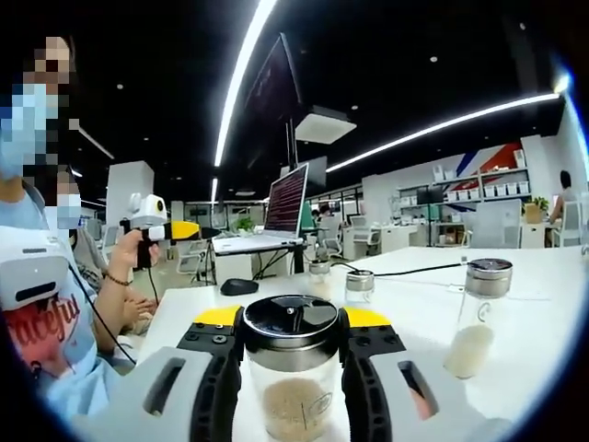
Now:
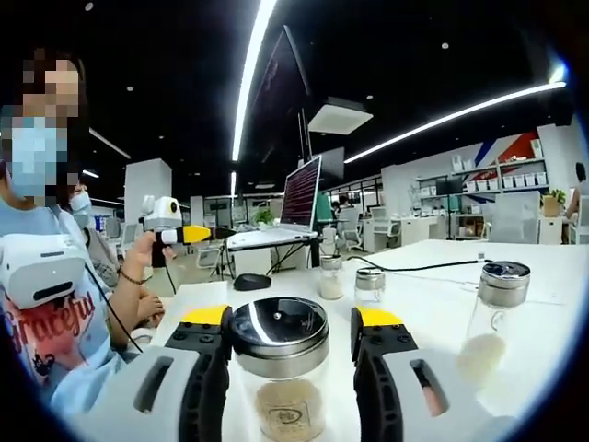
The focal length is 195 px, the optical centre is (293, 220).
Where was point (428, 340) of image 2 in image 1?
[416, 340]
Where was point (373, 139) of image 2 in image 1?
[355, 149]
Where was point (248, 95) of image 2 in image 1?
[234, 100]
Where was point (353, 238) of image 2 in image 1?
[334, 247]
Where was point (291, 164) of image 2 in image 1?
[273, 171]
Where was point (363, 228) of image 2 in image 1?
[343, 237]
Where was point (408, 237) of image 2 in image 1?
[388, 245]
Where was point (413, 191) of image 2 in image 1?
[394, 200]
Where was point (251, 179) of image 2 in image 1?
[233, 185]
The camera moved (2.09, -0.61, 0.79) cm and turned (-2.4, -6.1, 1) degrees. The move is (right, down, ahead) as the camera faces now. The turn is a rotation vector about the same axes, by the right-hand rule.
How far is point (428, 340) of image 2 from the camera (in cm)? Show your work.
Same point in image 1: (416, 340)
Lens distortion: too large to triangulate
Depth by eye ≈ 17.5 cm
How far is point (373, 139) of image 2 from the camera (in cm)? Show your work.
Same point in image 1: (355, 149)
Lens distortion: too large to triangulate
Depth by eye ≈ 392.2 cm
